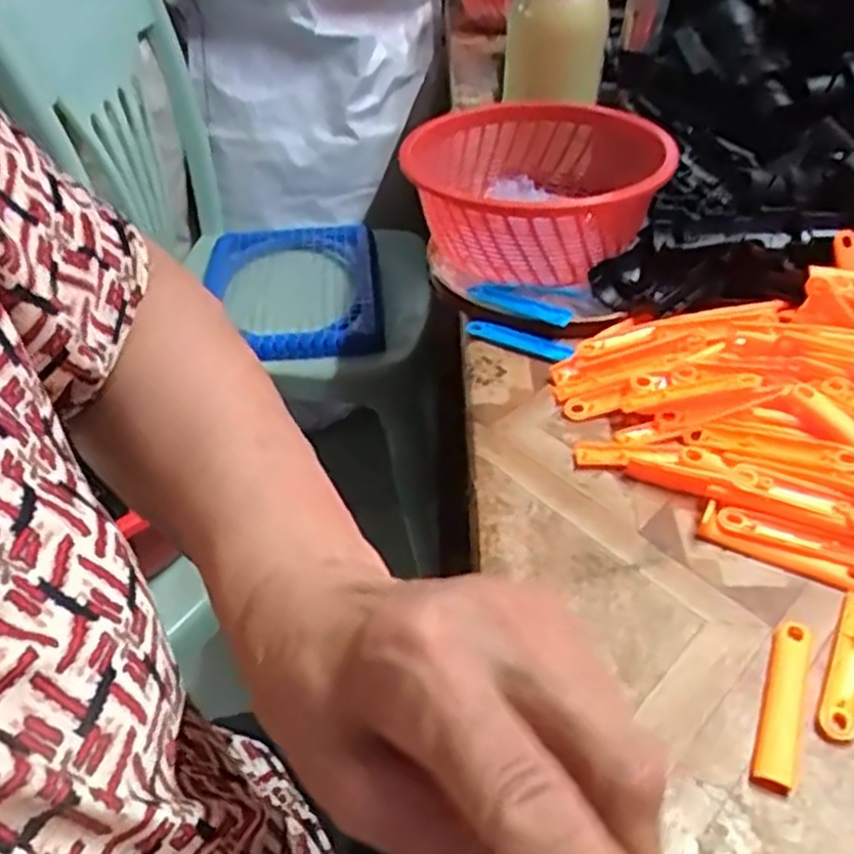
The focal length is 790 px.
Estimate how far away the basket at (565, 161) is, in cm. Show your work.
Edge pixels: (399, 165), (678, 165)
True size ≈ 20.1 cm
Size in pixels = 678 - 399 = 279 px
Depth = focal length × true size / size in pixels = 790 × 20.1 / 279 = 56.9 cm
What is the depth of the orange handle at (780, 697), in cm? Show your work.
Edge pixels: (797, 622), (770, 789)
True size ≈ 6.7 cm
Size in pixels = √((797 - 770)² + (789 - 622)²) = 169 px
Depth = focal length × true size / size in pixels = 790 × 6.7 / 169 = 31.3 cm
